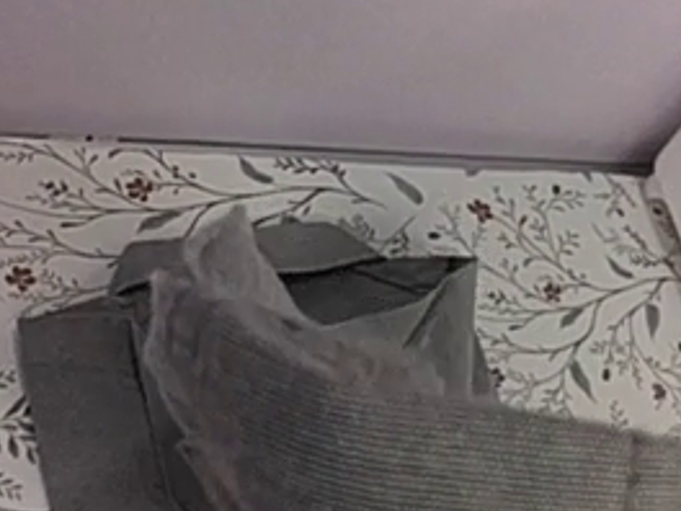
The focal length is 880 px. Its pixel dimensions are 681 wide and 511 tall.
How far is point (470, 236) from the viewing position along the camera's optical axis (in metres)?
0.590

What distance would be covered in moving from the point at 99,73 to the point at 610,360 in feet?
1.254

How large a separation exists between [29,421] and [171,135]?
21.0 cm

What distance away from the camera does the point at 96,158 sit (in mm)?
503

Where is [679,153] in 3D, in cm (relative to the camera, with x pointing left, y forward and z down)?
(-26.3, 64.6, -7.7)

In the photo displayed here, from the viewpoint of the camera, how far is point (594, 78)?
1.959ft

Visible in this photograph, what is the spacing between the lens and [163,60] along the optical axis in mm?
483

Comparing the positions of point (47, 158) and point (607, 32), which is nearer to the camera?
point (47, 158)

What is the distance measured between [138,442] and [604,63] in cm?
39.8

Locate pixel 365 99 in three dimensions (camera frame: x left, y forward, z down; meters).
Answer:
(-0.015, 0.560, -0.100)

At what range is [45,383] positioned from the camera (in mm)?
416

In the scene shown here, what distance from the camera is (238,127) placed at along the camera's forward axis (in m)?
0.553

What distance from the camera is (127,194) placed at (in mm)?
502

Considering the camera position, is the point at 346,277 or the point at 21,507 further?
the point at 346,277

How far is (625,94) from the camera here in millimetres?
624

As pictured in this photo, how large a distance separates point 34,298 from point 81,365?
0.054m

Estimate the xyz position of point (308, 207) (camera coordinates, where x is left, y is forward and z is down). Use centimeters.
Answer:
(2.0, 54.8, -3.0)

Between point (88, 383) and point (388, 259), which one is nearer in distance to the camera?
point (88, 383)

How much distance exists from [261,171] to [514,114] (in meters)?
0.193

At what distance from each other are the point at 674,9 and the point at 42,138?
0.417 meters

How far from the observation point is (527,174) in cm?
64.4

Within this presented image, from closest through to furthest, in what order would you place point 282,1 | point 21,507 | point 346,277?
1. point 21,507
2. point 282,1
3. point 346,277

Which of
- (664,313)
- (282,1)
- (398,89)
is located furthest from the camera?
(664,313)
